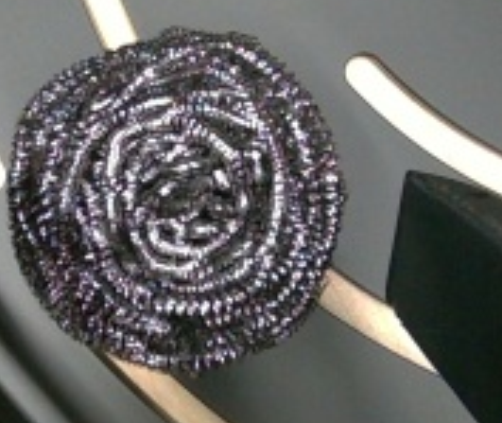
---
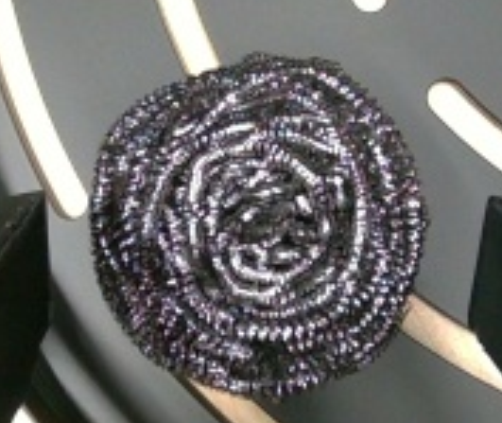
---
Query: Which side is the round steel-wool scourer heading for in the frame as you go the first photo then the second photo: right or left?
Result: right
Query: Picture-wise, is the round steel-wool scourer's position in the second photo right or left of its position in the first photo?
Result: right
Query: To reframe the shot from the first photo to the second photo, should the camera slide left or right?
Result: left
